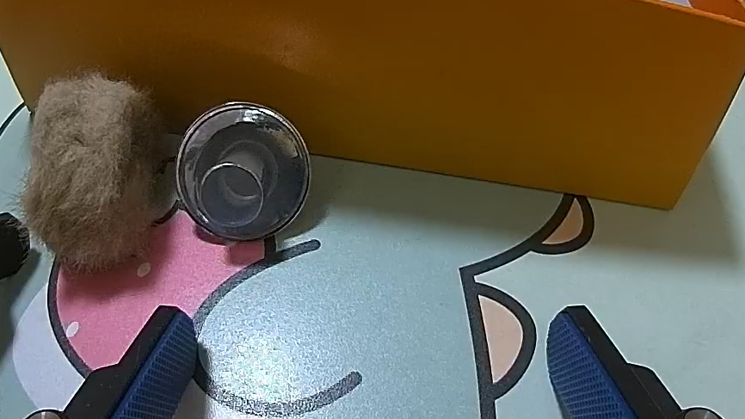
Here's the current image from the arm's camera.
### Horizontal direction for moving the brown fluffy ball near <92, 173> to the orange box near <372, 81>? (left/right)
right

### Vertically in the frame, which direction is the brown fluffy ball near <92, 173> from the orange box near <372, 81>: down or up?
down

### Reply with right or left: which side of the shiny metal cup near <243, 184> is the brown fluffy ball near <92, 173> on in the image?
left

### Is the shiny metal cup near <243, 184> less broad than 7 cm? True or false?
true

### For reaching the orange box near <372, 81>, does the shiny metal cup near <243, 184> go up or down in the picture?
up

